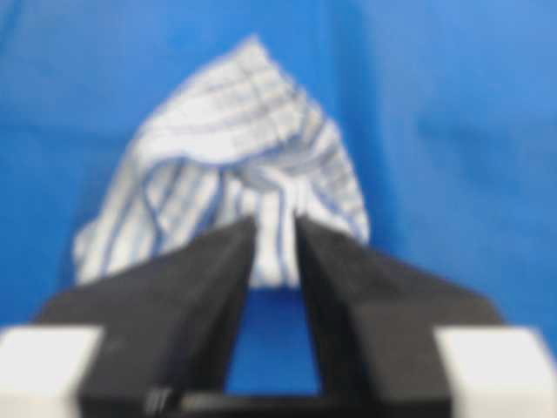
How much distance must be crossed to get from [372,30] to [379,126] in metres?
0.128

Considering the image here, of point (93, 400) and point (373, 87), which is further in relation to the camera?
point (373, 87)

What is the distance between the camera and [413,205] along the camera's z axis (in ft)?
1.218

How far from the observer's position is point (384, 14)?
1.693 ft

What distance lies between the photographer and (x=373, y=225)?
35.7cm

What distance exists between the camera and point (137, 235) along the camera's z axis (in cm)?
33.2

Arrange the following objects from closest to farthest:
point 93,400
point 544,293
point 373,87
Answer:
point 93,400 < point 544,293 < point 373,87

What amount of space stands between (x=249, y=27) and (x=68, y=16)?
0.157m

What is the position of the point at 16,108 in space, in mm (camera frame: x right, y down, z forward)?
(-183, -70, 400)

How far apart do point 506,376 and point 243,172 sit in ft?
0.932

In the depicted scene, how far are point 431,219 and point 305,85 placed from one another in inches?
5.96

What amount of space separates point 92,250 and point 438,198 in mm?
227

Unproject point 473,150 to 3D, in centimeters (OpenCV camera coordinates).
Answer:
(15.3, -4.1, 41.1)

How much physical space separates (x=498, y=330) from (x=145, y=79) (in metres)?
0.384

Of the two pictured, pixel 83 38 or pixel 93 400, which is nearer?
pixel 93 400

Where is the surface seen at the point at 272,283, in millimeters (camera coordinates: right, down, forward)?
(2, 44, 313)

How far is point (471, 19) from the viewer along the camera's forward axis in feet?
1.711

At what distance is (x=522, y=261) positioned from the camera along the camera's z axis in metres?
0.350

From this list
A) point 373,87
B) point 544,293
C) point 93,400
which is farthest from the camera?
point 373,87

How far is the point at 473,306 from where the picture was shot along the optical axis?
3.55 inches

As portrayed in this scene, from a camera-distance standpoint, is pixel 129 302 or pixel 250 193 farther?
pixel 250 193

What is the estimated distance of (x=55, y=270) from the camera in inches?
12.52

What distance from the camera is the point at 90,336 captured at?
9.0 centimetres
